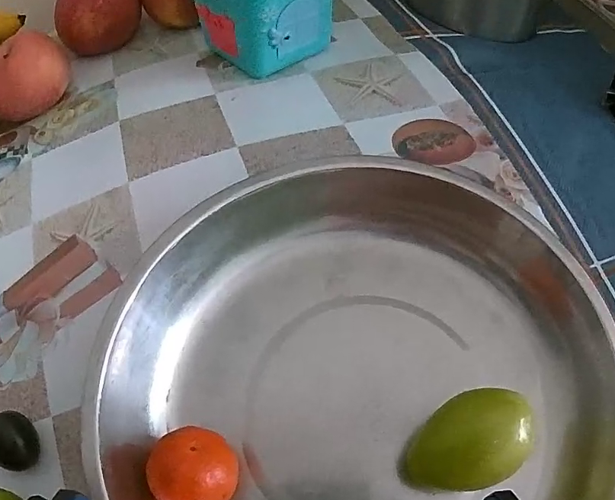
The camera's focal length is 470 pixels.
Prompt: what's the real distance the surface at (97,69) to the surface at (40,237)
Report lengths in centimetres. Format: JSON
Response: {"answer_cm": 16.9}

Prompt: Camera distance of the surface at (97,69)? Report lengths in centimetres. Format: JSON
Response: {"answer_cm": 33.9}

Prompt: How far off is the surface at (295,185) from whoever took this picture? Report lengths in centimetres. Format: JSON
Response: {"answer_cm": 22.2}

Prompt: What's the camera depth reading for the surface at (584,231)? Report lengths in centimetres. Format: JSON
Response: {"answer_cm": 24.6}

